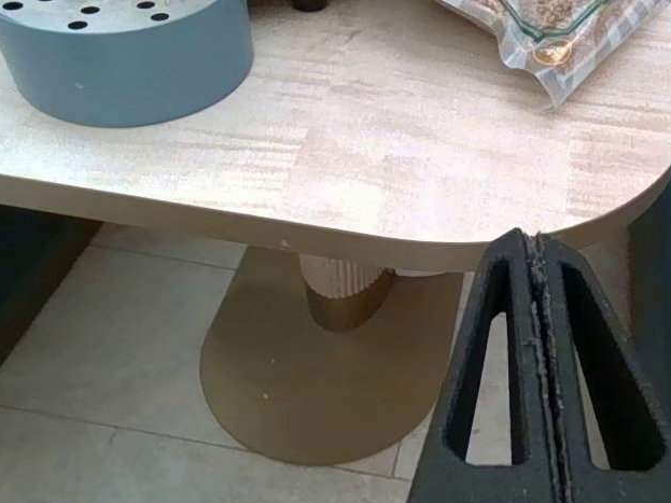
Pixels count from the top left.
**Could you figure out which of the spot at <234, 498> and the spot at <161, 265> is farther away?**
spot at <161, 265>

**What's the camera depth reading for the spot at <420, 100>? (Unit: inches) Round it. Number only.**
14

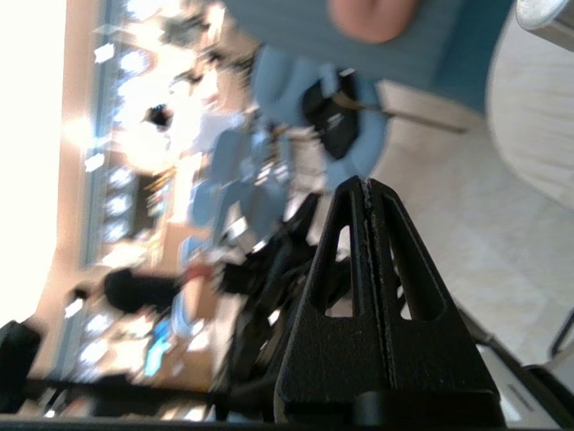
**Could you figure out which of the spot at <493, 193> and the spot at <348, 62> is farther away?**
spot at <493, 193>

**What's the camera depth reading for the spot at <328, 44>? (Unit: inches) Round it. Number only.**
43

